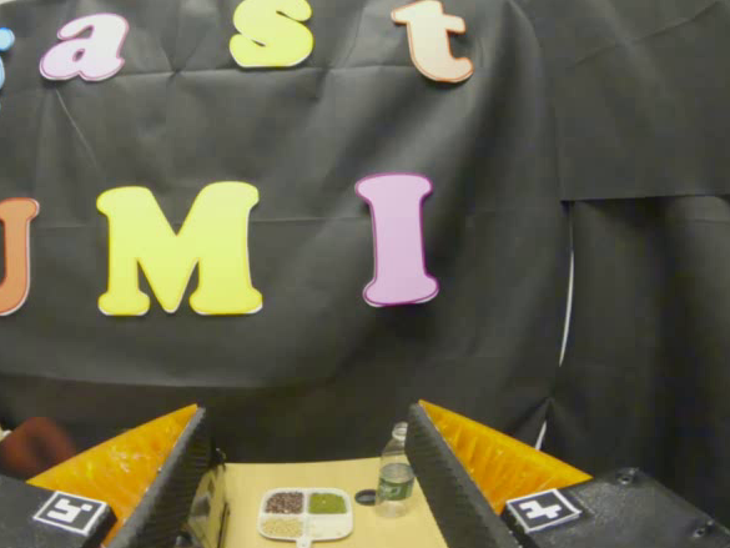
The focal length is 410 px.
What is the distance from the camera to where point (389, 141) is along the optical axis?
78.2 centimetres

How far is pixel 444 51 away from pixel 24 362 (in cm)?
122.0

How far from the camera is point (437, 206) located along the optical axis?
78.6 cm

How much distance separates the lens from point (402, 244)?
77.5 centimetres

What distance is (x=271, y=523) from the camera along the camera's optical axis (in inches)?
21.68

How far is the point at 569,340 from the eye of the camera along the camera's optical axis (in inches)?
33.24

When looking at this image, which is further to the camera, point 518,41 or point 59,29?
point 518,41

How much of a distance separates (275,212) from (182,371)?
1.313 ft

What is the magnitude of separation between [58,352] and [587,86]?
1307 mm

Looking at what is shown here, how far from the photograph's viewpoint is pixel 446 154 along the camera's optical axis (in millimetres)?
780

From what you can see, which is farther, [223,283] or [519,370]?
[519,370]

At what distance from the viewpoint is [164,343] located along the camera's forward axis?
0.692 metres

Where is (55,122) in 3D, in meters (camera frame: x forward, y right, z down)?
(0.594, -0.639, -0.363)

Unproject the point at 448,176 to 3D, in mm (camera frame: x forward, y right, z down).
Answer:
(782, 176, -221)

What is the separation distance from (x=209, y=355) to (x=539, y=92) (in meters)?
1.008

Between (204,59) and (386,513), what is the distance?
108.0 centimetres

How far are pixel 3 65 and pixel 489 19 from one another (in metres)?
1.254

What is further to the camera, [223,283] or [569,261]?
[569,261]

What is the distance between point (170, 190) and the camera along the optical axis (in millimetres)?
687

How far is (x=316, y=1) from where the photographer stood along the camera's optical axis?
2.382 feet

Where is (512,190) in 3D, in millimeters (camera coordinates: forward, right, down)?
(838, 337, -205)
